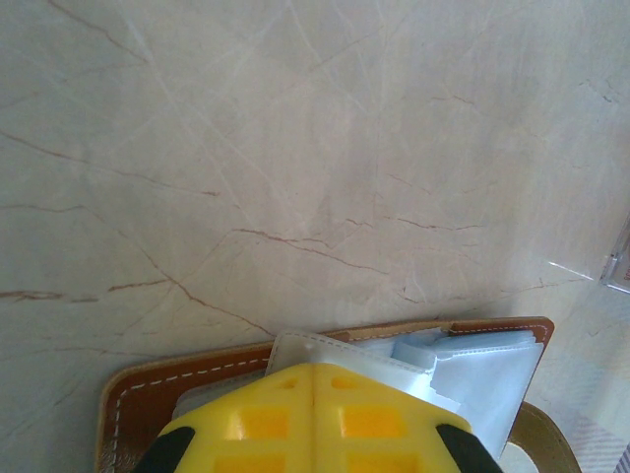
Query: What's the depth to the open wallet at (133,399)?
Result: Roughly 2.8 inches from the viewpoint.
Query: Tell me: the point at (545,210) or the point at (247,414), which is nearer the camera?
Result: The point at (247,414) is closer to the camera.
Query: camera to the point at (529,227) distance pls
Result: The point at (529,227) sits about 5.8 inches away.
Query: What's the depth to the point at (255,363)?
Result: It's 3.4 inches away.
